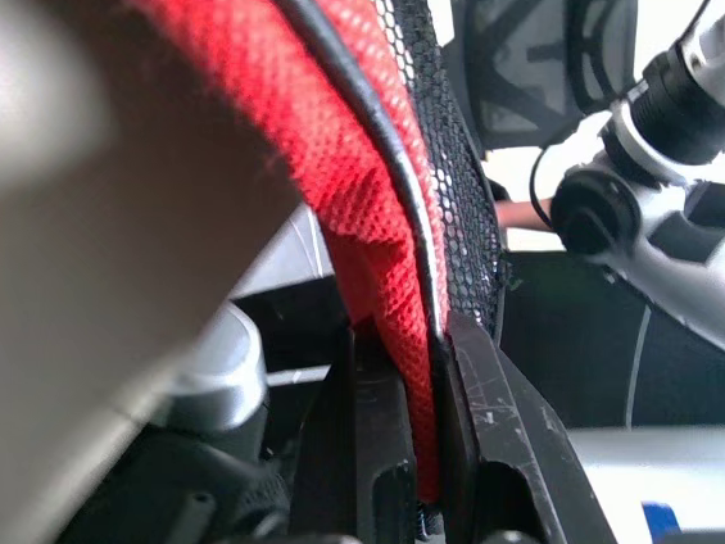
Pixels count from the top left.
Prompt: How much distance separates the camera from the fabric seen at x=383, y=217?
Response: Looks like 6.4 centimetres.

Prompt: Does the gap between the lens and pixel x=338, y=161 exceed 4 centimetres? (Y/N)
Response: Y

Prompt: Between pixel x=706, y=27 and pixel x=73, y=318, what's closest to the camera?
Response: Pixel x=73, y=318 is in front.

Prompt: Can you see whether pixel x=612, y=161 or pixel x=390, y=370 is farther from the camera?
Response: Pixel x=612, y=161 is the more distant one.

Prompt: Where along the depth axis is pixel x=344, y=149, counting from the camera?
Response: I'd estimate 6.0 centimetres.

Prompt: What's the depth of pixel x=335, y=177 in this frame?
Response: It's 6.1 centimetres away.

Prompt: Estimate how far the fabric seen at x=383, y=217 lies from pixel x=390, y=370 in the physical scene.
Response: Approximately 2.1 centimetres.

